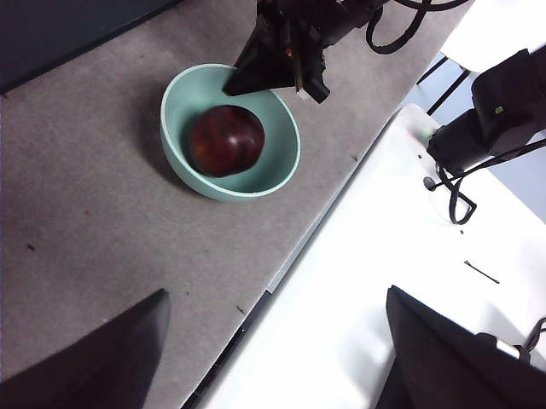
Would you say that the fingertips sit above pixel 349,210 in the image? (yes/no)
No.
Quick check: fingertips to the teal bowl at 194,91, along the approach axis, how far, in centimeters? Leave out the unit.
25.0
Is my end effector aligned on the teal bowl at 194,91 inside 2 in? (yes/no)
No.
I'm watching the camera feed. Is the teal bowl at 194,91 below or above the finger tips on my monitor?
Above.
